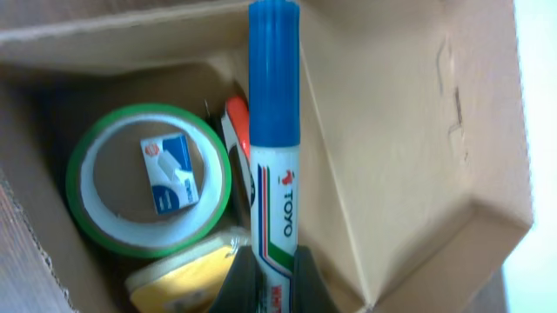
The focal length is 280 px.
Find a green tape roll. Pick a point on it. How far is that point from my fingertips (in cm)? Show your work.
Where the fingertips would meet: pixel (275, 259), depth ≈ 9.5 cm
Green tape roll: pixel (140, 240), depth ≈ 17.2 cm
Ahead = object depth - fingertip depth = 17.2 - 9.5 = 7.7 cm
Right of the fingertips ≈ -8.3 cm
Down from the fingertips ≈ 1.7 cm
Distance = √(ahead² + right² + down²) = √(7.7² + (-8.3)² + 1.7²) = 11.4 cm
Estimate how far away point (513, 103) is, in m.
0.190
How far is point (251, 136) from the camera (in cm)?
8.1
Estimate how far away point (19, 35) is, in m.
0.097
